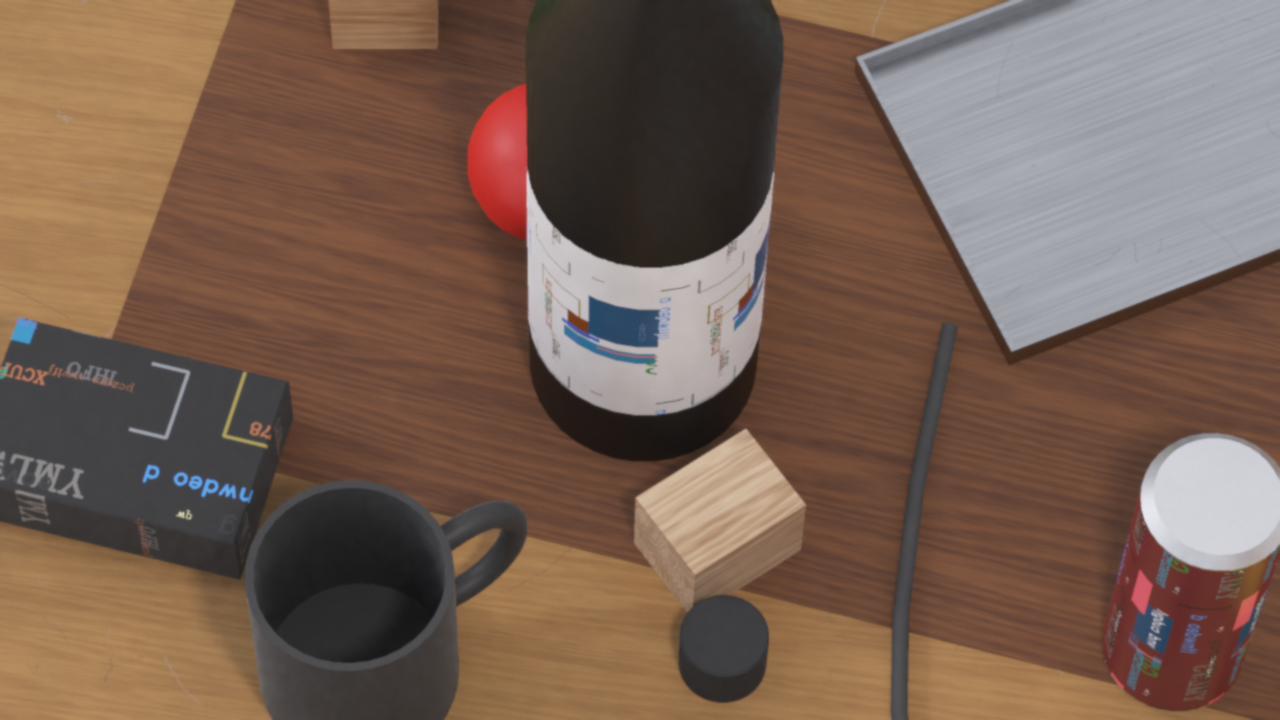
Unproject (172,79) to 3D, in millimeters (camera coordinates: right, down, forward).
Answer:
(-186, -112, 1789)

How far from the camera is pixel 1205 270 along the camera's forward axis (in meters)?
1.753

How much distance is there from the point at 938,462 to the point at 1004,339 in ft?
0.181

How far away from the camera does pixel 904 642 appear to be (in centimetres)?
167.5

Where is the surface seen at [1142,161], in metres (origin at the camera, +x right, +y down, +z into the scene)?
(0.199, -0.078, 1.775)

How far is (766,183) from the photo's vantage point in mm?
1577

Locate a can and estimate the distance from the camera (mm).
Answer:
(1194, 572), 1559 mm

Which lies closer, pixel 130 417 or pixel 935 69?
pixel 130 417

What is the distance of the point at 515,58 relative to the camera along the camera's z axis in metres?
1.795

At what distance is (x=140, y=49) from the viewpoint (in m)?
1.795

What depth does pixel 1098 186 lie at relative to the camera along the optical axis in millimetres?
1769

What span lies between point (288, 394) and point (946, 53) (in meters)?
0.306

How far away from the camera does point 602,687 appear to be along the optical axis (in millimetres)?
1671

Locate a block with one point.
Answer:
[719, 521]

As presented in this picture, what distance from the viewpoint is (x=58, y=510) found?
65.89 inches

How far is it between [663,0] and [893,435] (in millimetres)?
302

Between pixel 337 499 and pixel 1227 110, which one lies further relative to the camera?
pixel 1227 110

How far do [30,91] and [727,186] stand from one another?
369mm
